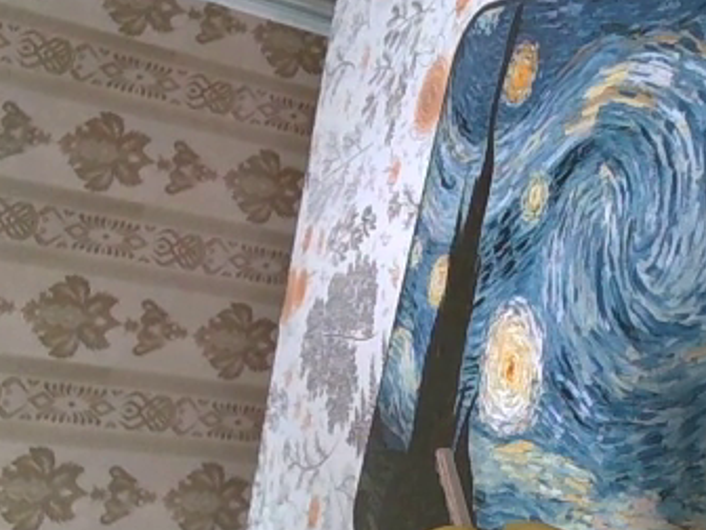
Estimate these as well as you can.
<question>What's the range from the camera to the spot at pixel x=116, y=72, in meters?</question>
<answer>Close to 0.743 meters.</answer>
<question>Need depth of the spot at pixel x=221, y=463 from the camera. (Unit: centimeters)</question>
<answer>It's 74.8 centimeters away.</answer>
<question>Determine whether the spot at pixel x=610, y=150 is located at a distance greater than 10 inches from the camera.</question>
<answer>No.</answer>
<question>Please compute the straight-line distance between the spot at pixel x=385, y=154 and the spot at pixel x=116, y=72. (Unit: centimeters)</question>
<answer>35.2 centimeters</answer>
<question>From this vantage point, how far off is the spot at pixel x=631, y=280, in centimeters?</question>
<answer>The camera is 10.6 centimeters from the spot at pixel x=631, y=280.</answer>
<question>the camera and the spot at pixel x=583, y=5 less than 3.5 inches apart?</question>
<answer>No.</answer>
